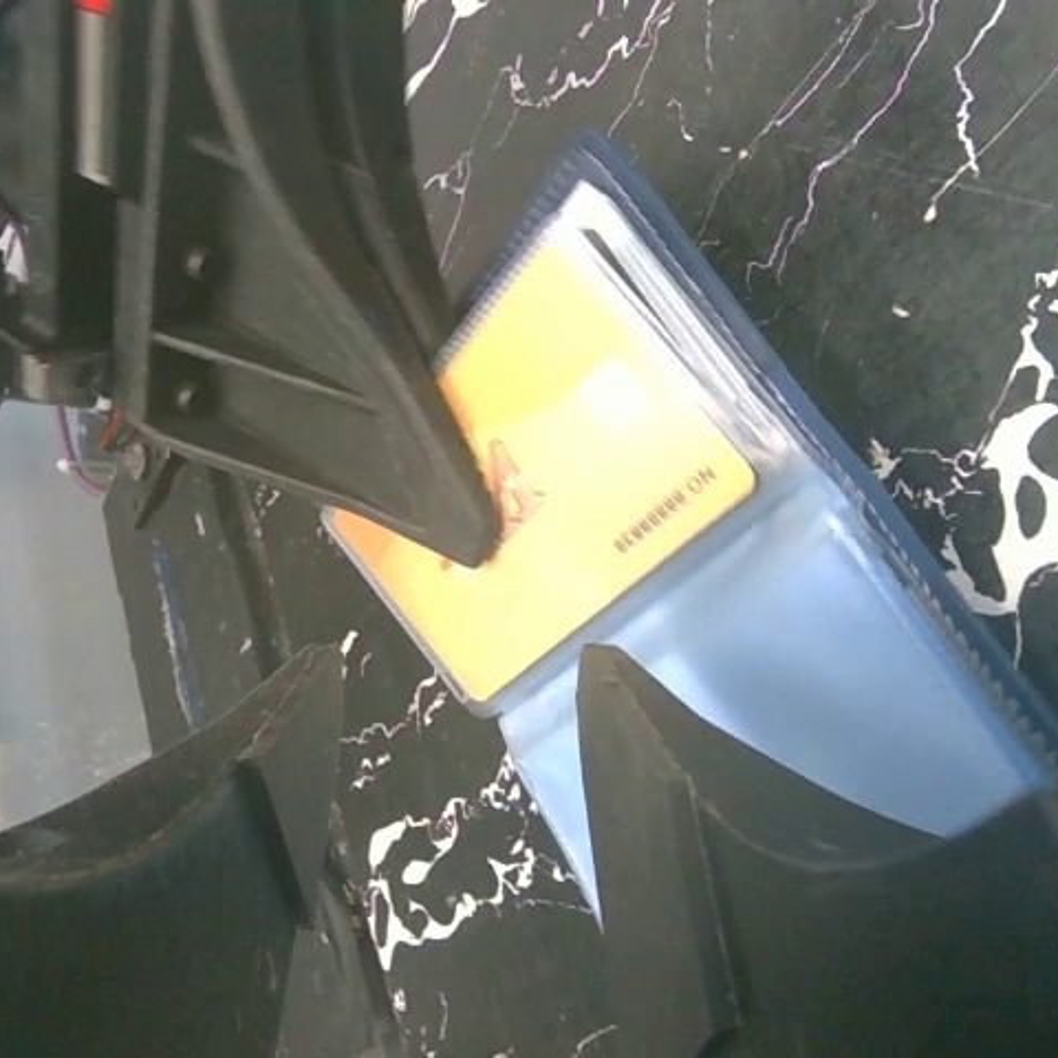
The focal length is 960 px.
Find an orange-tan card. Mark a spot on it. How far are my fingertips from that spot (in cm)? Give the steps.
Where the fingertips would meet: at (420, 652), depth: about 14.9 cm
Orange-tan card: at (616, 472), depth: about 16.4 cm
Forward = object depth - fingertip depth = 16.4 - 14.9 = 1.5 cm
Right of the fingertips: about 3.3 cm
Down from the fingertips: about -2.9 cm
Straight-line distance = sqrt(forward^2 + right^2 + down^2) = sqrt(1.5^2 + 3.3^2 + (-2.9)^2) = 4.6 cm
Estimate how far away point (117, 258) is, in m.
0.197
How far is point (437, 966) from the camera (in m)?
0.282
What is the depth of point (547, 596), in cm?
18.1
